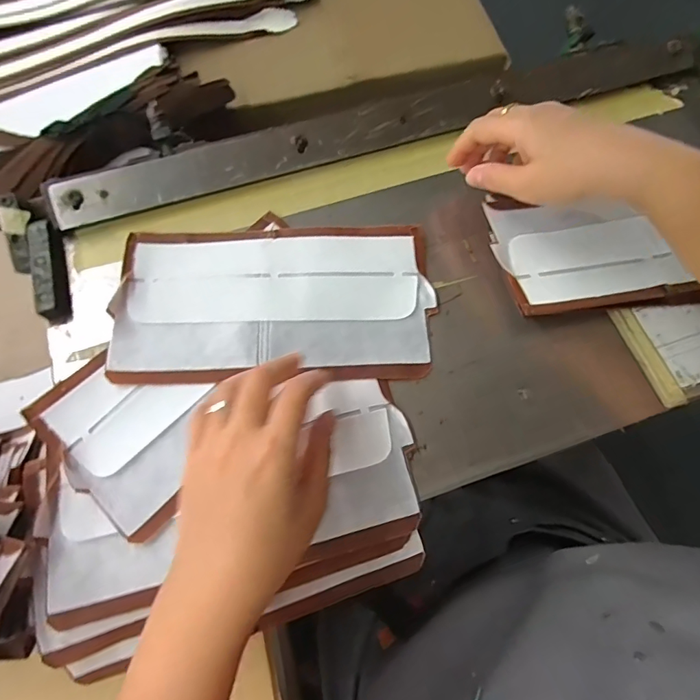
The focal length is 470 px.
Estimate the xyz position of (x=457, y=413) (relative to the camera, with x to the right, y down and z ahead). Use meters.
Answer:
(0.076, 0.045, 0.328)

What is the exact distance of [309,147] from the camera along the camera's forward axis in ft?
1.269

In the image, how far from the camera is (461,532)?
44.6 centimetres

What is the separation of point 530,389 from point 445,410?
2.47 inches

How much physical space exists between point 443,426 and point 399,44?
57.6cm

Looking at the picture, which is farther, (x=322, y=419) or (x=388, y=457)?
(x=388, y=457)

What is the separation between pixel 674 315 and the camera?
354 mm

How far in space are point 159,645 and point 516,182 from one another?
1.067 feet

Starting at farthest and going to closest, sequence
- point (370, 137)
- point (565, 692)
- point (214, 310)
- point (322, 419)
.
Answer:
point (370, 137)
point (214, 310)
point (322, 419)
point (565, 692)

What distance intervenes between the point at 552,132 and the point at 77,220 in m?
0.347

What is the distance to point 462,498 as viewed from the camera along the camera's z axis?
50.5 cm

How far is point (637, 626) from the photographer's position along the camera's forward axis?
0.200 m

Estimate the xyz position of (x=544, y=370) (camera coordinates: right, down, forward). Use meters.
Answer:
(0.140, 0.015, 0.337)

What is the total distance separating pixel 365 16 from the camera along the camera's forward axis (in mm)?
663

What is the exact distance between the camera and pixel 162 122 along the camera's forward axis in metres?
0.382

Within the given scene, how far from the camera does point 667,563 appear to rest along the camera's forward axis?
0.774 ft

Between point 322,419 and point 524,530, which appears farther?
point 524,530

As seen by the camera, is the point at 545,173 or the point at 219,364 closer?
the point at 545,173

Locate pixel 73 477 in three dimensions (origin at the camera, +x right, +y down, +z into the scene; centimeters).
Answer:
(-17.7, 8.2, 29.8)

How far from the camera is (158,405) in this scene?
321 mm

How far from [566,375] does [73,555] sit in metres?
0.346

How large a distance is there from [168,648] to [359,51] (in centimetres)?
70.3

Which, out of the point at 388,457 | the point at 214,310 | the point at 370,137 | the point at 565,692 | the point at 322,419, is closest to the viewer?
the point at 565,692
